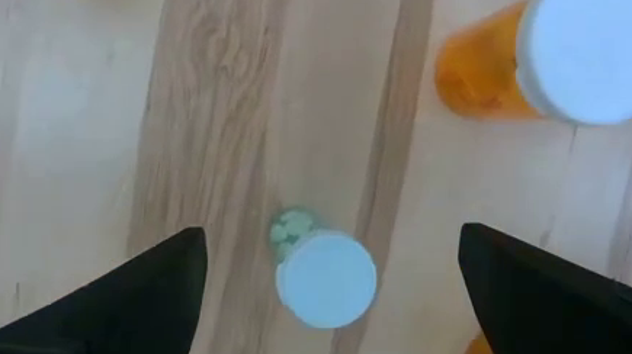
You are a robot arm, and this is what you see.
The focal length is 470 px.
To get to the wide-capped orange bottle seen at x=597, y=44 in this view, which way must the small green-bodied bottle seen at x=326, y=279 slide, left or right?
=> Right
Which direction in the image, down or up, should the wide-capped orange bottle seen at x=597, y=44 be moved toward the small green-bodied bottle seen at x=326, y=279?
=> Down
